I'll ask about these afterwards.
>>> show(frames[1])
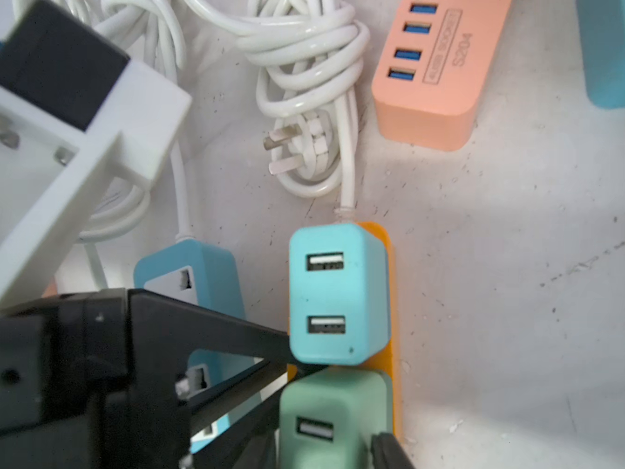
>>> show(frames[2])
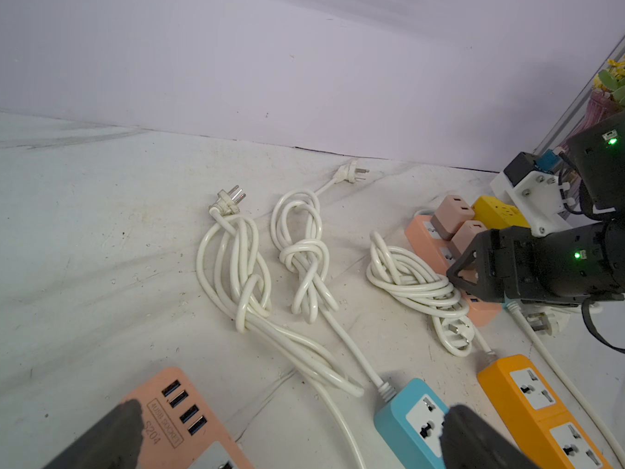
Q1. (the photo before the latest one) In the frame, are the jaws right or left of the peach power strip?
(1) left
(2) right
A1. 1

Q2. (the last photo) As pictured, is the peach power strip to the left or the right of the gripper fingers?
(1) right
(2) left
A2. 2

